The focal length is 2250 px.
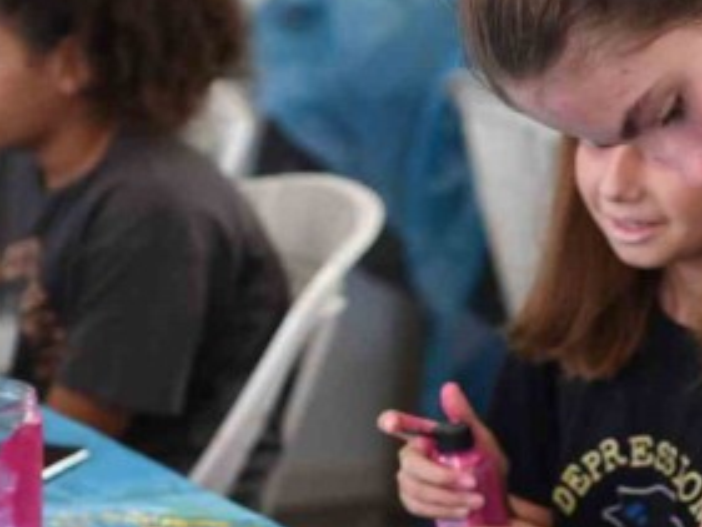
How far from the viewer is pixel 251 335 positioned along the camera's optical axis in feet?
8.01

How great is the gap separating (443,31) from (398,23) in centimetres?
8

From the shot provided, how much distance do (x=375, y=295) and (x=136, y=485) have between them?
216 cm

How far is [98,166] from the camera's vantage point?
8.22 feet

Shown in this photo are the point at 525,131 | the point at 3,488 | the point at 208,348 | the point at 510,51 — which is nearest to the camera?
the point at 510,51

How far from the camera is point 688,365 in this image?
1.78 meters

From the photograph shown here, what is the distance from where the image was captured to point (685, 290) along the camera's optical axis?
180cm

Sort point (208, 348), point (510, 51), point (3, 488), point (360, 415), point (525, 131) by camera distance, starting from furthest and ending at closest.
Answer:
1. point (360, 415)
2. point (525, 131)
3. point (208, 348)
4. point (3, 488)
5. point (510, 51)

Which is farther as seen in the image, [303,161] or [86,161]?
[303,161]

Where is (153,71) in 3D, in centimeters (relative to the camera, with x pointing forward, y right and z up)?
(252, -22, 22)

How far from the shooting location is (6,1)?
99.5 inches

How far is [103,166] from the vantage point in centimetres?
249

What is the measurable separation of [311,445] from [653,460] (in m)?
2.22

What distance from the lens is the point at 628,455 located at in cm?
179

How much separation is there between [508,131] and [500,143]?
0.03 meters

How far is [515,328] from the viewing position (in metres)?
1.86

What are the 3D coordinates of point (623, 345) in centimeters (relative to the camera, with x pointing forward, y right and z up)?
(181, 22, -7)

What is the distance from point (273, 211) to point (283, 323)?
44 cm

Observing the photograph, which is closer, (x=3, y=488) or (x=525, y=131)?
(x=3, y=488)

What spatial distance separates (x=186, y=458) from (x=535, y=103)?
1258 millimetres

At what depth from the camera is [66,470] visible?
1824mm

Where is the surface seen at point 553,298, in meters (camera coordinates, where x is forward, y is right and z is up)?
(1.82, 0.16, -0.03)

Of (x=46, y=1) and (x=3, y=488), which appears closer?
(x=3, y=488)
